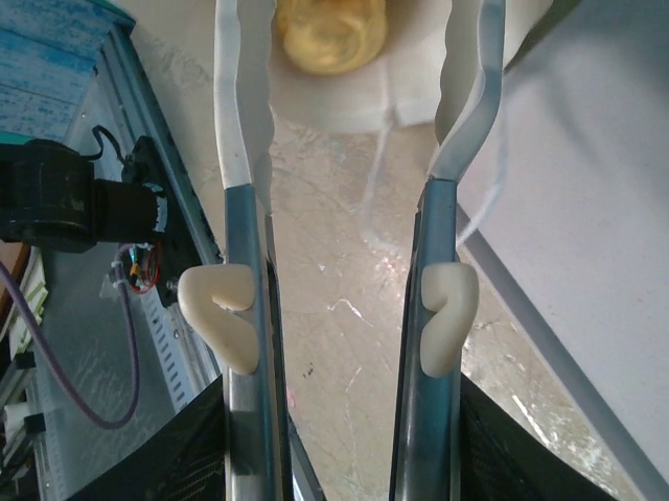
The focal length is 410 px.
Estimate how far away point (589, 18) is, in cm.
19.2
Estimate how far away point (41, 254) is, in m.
0.673
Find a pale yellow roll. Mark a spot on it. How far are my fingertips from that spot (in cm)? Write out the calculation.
Where the fingertips would meet: pixel (341, 387), depth ≈ 9.6 cm
Pale yellow roll: pixel (329, 31), depth ≈ 22.4 cm
Forward = object depth − fingertip depth = 22.4 − 9.6 = 12.8 cm
Right of the fingertips ≈ -0.4 cm
Down from the fingertips ≈ -15.2 cm
Total distance = √(forward² + right² + down²) = √(12.8² + (-0.4)² + (-15.2)²) = 19.9 cm
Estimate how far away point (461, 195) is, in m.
0.227
